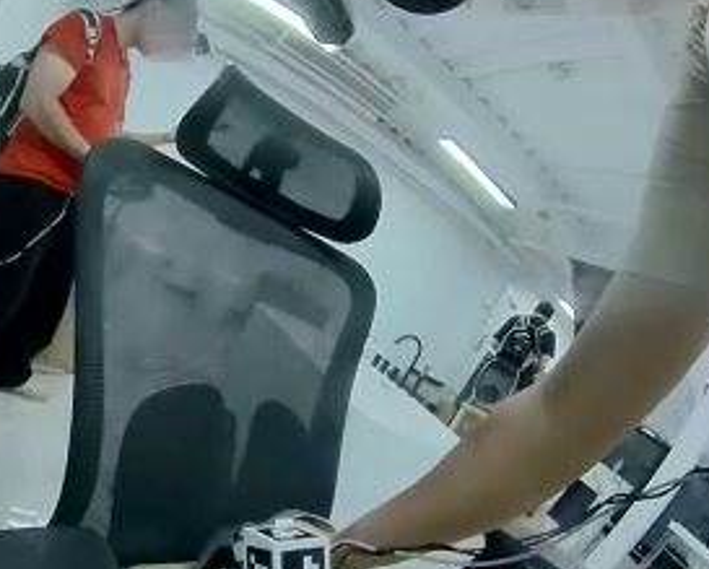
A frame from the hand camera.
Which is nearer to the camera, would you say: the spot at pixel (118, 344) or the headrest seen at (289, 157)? the spot at pixel (118, 344)
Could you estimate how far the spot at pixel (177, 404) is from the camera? roughly 444 mm
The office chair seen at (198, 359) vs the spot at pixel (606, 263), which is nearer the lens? the office chair seen at (198, 359)
